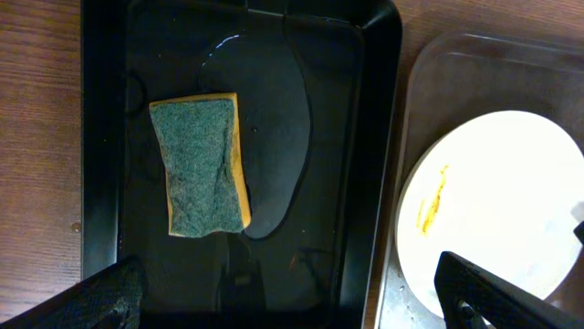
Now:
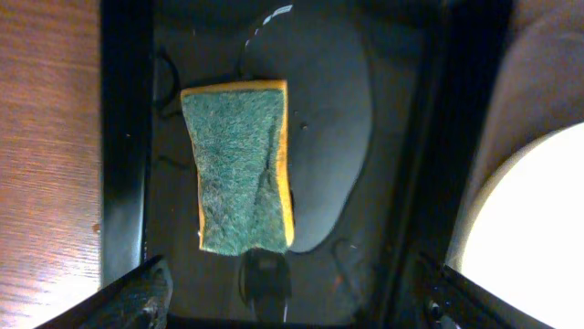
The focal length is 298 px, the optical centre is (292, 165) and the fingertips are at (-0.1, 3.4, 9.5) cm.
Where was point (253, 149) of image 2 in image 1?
[211, 147]
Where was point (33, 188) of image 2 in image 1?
[15, 193]
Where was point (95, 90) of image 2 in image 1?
[74, 105]
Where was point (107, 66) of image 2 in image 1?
[88, 83]
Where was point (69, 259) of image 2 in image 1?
[49, 257]
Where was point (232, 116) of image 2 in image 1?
[192, 121]
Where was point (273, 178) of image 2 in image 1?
[228, 171]
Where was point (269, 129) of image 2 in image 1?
[223, 130]
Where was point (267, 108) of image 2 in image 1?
[220, 113]
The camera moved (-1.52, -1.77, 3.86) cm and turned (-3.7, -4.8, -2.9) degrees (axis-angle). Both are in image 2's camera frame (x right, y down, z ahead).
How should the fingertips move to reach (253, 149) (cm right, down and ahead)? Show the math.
Same point in image 1: (211, 147)
Lens distortion: small
Without the rotation = (211, 147) rotated by (3.7, 4.8, 2.9) degrees = (238, 125)
Shift in y = 125 - 149 = -24 px
Pixels from centre = 125 - 165 = -40 px
Depth = (focal length * move down - pixels from centre * move ahead) / shift = (298 * (-1.77) - (-40) * 3.86) / (-24) = (-527.46 - (-154.4)) / (-24) = -373.06 / (-24) = 15.5 cm
Right of the camera = (x - centre x) * depth / focal length = (253 - 292) * 15.5 / 298 = -2.0 cm
Down from the camera = (y - centre y) * depth / focal length = (149 - 165) * 15.5 / 298 = -0.8 cm
Offset = (right, down, depth) - fingertips = (-2.0, -0.8, 15.5) - (-0.1, 3.4, 9.5) = (-1.9, -4.2, 6.0) cm
Between the fingers? no
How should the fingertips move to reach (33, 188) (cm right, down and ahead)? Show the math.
Same point in image 1: (15, 193)
Lens distortion: small
Without the rotation = (15, 193) rotated by (3.7, 4.8, 2.9) degrees = (58, 160)
Shift in y = 160 - 188 = -28 px
Pixels from centre = 160 - 165 = -5 px
Depth = (focal length * move down - pixels from centre * move ahead) / shift = (298 * (-1.77) - (-5) * 3.86) / (-28) = (-527.46 - (-19.3)) / (-28) = -508.16 / (-28) = 18.1 cm
Right of the camera: about -16.0 cm
Down from the camera: about 1.4 cm
Offset = (right, down, depth) - fingertips = (-16.0, 1.4, 18.1) - (-0.1, 3.4, 9.5) = (-15.9, -2.0, 8.6) cm
Between the fingers? no
